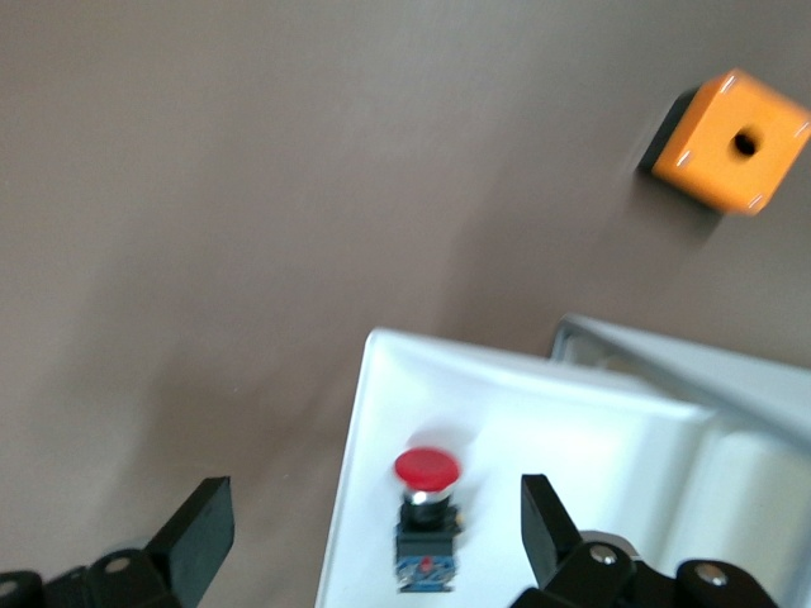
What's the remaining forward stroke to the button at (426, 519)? Looks like 4.2 in.
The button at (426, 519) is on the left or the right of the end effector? Right, no doubt.
